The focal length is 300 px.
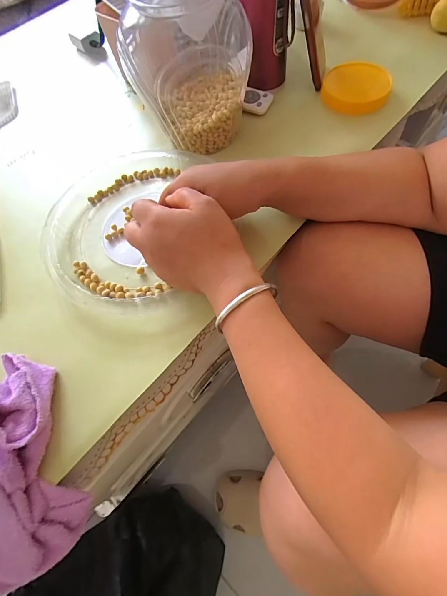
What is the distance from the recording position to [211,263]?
0.258 metres

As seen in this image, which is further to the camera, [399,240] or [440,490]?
[399,240]

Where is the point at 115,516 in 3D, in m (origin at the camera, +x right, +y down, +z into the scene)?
(-0.191, 0.389, 0.581)

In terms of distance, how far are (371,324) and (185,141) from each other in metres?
0.339

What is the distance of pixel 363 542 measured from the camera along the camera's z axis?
179 millimetres

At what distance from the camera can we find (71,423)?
0.297 meters

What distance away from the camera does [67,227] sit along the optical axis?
38.3cm

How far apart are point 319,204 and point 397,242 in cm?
10.2

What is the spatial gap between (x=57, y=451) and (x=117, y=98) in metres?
0.520

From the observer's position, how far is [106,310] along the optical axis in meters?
0.330

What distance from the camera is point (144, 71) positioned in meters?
0.385

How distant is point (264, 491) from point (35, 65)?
2.571 ft

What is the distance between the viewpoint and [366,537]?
179 millimetres

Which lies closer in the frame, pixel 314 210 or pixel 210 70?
pixel 314 210

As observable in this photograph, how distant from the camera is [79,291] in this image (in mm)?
333

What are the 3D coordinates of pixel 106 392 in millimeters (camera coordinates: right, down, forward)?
(-112, 89, 304)

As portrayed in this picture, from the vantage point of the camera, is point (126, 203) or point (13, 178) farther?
point (13, 178)

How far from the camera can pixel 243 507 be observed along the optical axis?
2.050 feet

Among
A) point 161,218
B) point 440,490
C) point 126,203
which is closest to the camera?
point 440,490

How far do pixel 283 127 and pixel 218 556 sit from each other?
2.619ft

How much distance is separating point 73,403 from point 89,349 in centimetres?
5.2

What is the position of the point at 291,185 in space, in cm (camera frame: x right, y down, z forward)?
(6.9, -11.3, 28.9)

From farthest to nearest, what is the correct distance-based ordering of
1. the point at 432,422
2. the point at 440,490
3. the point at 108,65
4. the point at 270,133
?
1. the point at 108,65
2. the point at 270,133
3. the point at 432,422
4. the point at 440,490
